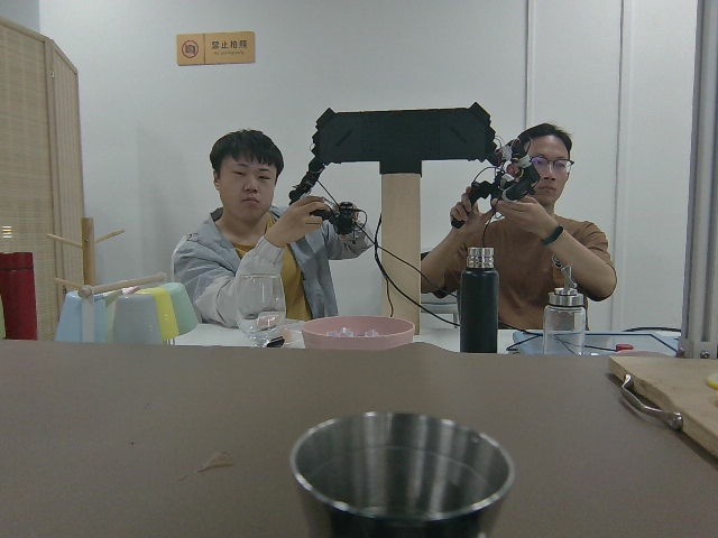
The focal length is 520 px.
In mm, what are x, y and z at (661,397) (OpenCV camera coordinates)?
(266, 110, 458)

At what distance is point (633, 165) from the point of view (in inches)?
95.69

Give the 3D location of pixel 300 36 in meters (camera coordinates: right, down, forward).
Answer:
(-0.281, -1.118, 2.472)

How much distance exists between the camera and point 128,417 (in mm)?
453

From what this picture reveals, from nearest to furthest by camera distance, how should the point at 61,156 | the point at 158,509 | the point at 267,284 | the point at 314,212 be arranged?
1. the point at 158,509
2. the point at 267,284
3. the point at 314,212
4. the point at 61,156

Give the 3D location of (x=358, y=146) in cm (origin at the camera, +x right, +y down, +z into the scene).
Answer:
(-0.3, -30.3, 125.6)

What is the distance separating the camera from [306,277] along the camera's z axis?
5.220ft

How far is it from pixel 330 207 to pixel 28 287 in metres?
0.70

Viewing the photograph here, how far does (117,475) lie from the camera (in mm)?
347

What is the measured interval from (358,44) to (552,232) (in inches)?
62.24

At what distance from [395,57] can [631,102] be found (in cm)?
110.9

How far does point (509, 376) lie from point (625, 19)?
95.93 inches

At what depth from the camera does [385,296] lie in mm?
1277

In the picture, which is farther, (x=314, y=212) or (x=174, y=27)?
(x=174, y=27)

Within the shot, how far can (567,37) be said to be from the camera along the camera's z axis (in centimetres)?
239.0

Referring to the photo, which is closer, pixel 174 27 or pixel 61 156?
pixel 61 156

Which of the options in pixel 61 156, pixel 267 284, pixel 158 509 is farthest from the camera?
pixel 61 156

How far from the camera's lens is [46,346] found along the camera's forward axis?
717 millimetres

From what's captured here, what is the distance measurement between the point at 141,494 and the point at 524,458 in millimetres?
257

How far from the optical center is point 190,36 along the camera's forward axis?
250.7cm

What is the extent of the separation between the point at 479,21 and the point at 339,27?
65.1 centimetres

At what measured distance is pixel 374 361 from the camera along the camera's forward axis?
637 mm
